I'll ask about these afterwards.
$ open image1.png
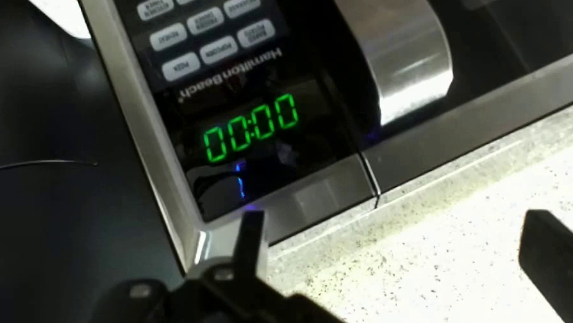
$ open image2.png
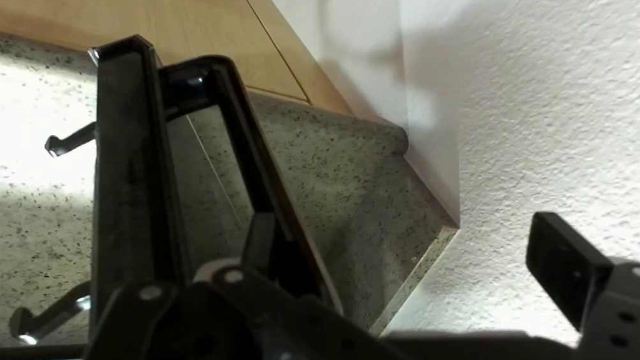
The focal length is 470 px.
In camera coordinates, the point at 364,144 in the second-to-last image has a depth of 199 mm.
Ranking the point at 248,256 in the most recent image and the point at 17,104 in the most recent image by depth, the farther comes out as the point at 17,104 in the most recent image.
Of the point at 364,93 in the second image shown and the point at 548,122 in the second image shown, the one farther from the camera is the point at 364,93 in the second image shown.
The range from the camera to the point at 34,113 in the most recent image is 308 mm.
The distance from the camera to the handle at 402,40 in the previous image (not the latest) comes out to 182 mm.
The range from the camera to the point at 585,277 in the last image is 128 mm.
